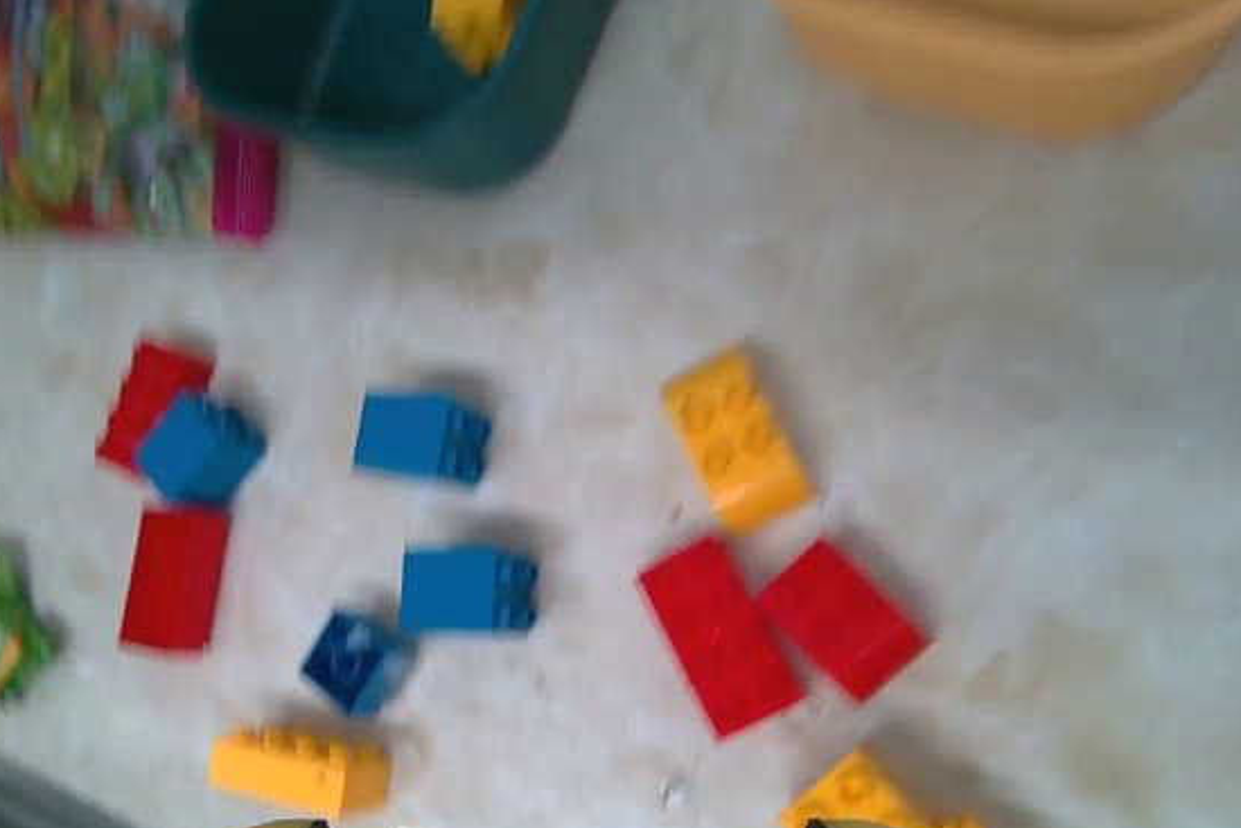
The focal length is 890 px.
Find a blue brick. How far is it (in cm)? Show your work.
Location: (199, 450)
Opposite edges: (165, 498), (232, 409)
Span in pixels = sqrt((232 - 165)**2 + (498 - 409)**2) = 111 px
Actual span ~ 4.7 cm
Depth = focal length * actual span / span in pixels = 890 * 4.7 / 111 = 37.7 cm
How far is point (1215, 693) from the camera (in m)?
0.257
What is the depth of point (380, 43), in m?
0.403
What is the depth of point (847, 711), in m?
0.294
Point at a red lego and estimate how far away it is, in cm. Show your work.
Location: (736, 666)
Opposite edges: (679, 549), (764, 719)
Span in pixels = sqrt((764 - 679)**2 + (719 - 549)**2) = 190 px
Actual span ~ 6.2 cm
Depth = focal length * actual span / span in pixels = 890 * 6.2 / 190 = 29.0 cm
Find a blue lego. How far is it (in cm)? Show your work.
Location: (465, 587)
Opposite edges: (401, 589), (532, 587)
Span in pixels = sqrt((532 - 401)**2 + (589 - 587)**2) = 131 px
Actual span ~ 4.8 cm
Depth = focal length * actual span / span in pixels = 890 * 4.8 / 131 = 32.6 cm
